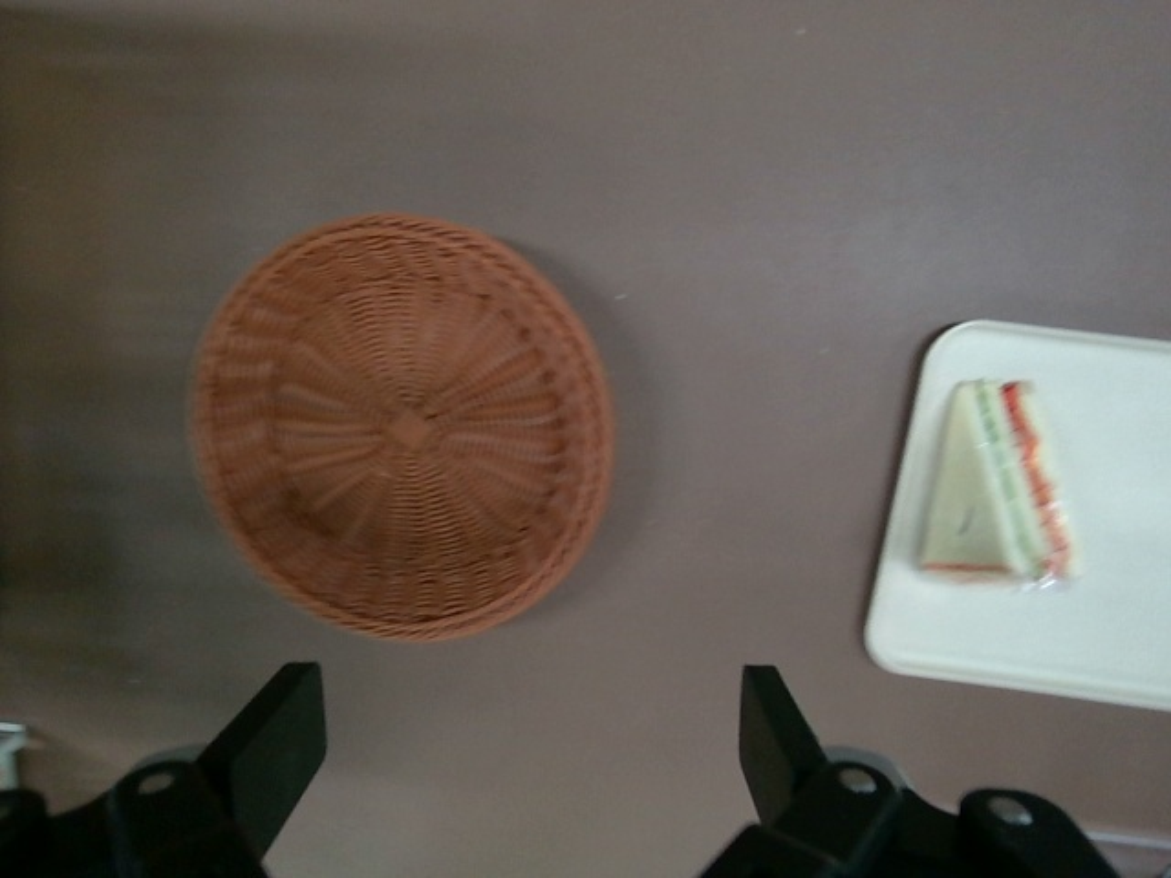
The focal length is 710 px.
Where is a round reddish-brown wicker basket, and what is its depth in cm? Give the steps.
Pixel: (405, 421)
Edge pixels: (403, 216), (403, 637)
Apparent span = 637 - 216 = 421 px
Actual span ≈ 28.8 cm
Depth = focal length · actual span / apparent span = 710 · 28.8 / 421 = 48.6 cm
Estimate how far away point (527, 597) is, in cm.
49.1
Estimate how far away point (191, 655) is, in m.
0.583
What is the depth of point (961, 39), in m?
0.455
